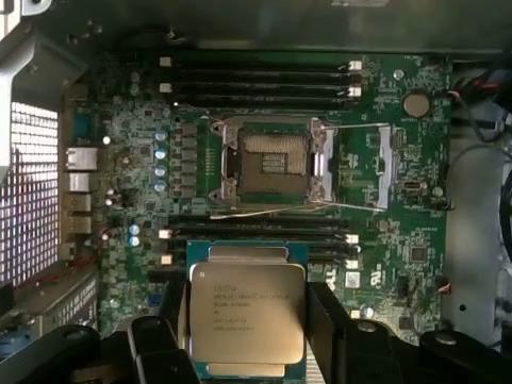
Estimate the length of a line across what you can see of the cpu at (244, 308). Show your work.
Physical span ~ 4.3 cm
Opposite edges: (243, 377), (245, 243)
Apparent span = sqrt((245 - 243)**2 + (377 - 243)**2) = 134 px
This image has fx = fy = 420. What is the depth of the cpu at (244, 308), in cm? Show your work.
Distance = focal length * physical span / apparent span = 420 * 4.3 / 134 = 13.5 cm
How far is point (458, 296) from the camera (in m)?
0.35
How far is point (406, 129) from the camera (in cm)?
34.0
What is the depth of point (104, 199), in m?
0.35
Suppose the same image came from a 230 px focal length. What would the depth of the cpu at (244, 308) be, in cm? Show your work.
Distance = focal length * physical span / apparent span = 230 * 4.3 / 134 = 7.4 cm
